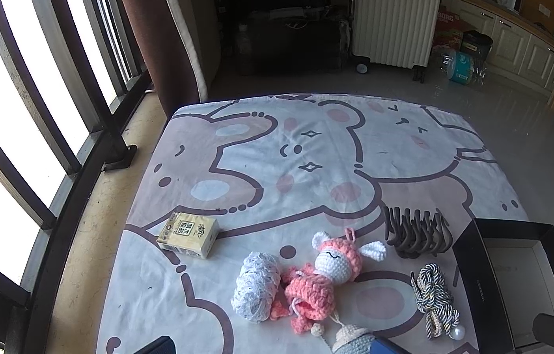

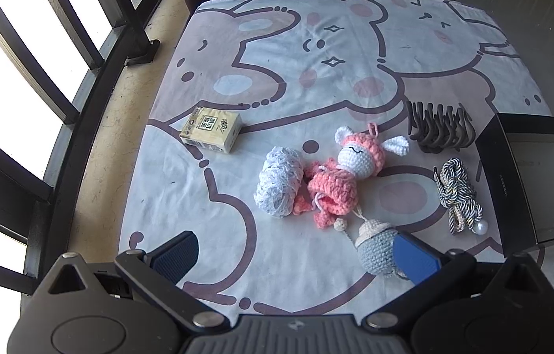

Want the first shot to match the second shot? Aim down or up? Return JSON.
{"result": "down"}
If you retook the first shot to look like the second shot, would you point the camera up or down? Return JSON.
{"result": "down"}
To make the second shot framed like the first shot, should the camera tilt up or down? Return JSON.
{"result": "up"}
